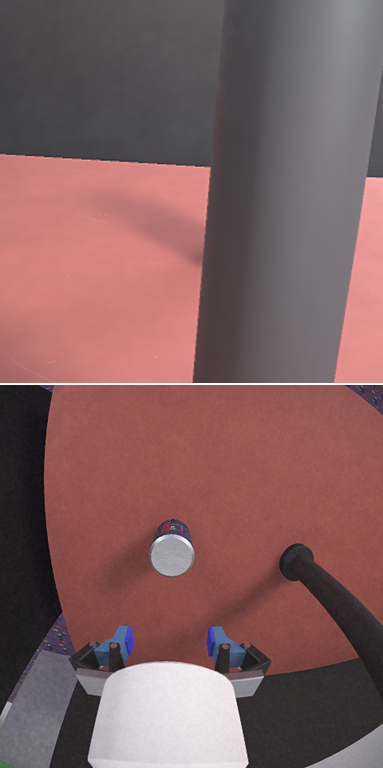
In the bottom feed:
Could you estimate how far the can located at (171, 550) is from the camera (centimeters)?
Around 27.2 centimeters.

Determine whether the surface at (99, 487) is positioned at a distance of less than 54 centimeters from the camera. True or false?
True.

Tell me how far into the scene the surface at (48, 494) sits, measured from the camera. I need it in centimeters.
About 31.8 centimeters from the camera.

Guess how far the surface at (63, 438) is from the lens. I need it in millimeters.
That's 269 millimeters.

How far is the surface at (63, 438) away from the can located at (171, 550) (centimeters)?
Approximately 33.0 centimeters.

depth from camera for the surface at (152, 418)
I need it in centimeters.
It's about 27.7 centimeters away.

